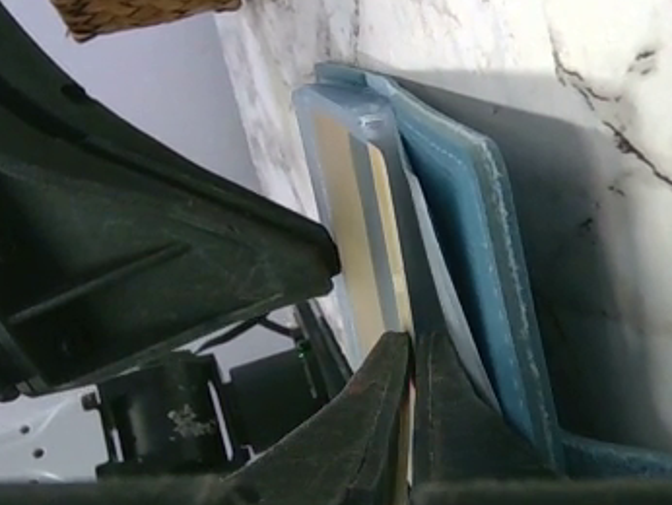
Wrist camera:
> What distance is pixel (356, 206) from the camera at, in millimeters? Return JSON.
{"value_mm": 166}
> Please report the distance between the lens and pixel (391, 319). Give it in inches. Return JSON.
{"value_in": 6.3}
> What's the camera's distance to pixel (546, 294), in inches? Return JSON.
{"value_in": 4.2}
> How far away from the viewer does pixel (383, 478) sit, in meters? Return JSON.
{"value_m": 0.080}
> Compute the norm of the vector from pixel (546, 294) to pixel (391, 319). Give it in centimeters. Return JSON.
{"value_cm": 5.6}
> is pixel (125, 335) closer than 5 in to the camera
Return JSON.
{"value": false}
